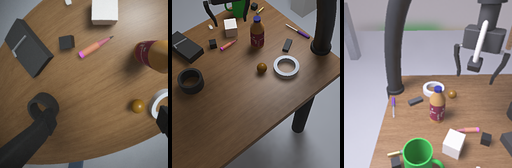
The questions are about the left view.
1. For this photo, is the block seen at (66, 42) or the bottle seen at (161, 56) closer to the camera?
The bottle
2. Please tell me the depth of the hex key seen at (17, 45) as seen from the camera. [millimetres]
238 millimetres
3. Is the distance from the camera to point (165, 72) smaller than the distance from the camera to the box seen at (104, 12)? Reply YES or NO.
YES
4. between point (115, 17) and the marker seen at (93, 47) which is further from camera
The marker seen at (93, 47)
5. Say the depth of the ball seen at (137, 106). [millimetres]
247 millimetres
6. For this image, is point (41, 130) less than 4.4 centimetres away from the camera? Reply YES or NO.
NO
